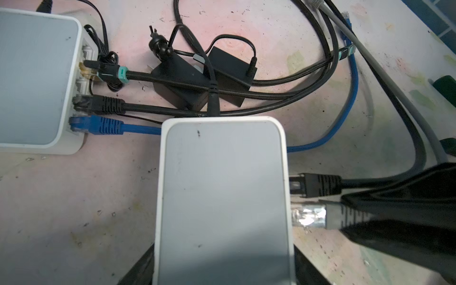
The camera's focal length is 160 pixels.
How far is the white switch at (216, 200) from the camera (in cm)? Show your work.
Physical size ≈ 6.9 cm
Edge pixels: (157, 200), (290, 200)
Size in the image = 290 − 157 = 133 px
Distance from the camera = focal length × physical size ÷ size in the image = 160 × 6.9 ÷ 133 = 8.3 cm
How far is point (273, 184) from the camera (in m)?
0.084
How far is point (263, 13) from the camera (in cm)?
24.2
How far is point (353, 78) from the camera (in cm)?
23.6
